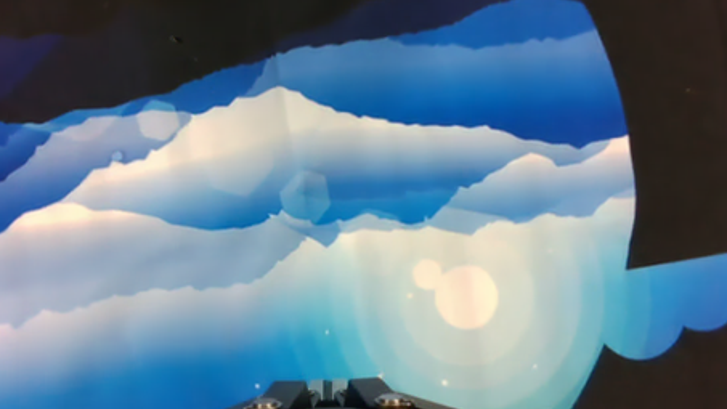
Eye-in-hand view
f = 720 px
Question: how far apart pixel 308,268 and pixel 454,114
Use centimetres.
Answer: Straight line: 10 cm.

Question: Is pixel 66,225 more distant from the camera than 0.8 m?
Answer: no

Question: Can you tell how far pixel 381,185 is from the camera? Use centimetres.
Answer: Depth: 34 cm.

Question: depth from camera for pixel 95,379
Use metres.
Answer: I'd say 0.33 m.

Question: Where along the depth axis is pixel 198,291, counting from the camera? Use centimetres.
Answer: That's 33 cm.

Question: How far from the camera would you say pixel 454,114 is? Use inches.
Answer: 14 in, roughly.

